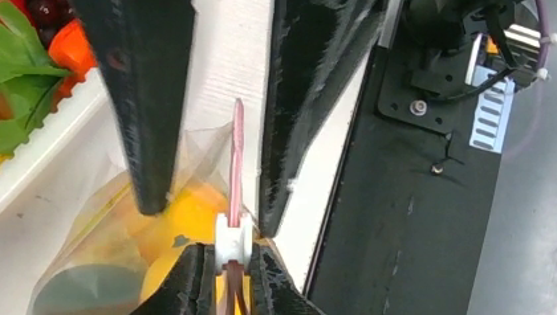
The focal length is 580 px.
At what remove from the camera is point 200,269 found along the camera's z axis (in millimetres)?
119

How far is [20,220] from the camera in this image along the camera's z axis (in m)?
0.444

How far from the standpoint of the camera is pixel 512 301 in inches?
19.37

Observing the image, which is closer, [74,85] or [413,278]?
[74,85]

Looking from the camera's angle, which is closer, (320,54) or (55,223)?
(320,54)

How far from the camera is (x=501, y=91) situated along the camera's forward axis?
52.8 centimetres

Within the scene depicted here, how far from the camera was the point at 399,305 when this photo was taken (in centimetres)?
47.6

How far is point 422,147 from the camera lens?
0.505 meters

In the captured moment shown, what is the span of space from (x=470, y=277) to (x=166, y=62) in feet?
1.329

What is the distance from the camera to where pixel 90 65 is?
1.125 feet

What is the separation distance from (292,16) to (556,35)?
1.597 feet

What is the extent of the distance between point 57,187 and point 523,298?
399 millimetres

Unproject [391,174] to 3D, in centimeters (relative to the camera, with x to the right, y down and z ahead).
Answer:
(9.5, 1.5, 49.7)

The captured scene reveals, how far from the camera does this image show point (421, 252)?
0.487 m

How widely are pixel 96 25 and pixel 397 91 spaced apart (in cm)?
40.0

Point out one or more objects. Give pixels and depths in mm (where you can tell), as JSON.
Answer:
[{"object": "pink-red zipper", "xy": [238, 156]}, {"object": "white slider", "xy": [234, 242], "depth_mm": 138}, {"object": "black base plate", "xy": [415, 197], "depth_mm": 496}]

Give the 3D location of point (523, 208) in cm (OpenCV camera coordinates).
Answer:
(21.1, 4.5, 51.0)

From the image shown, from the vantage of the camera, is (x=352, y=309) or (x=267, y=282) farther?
(x=352, y=309)
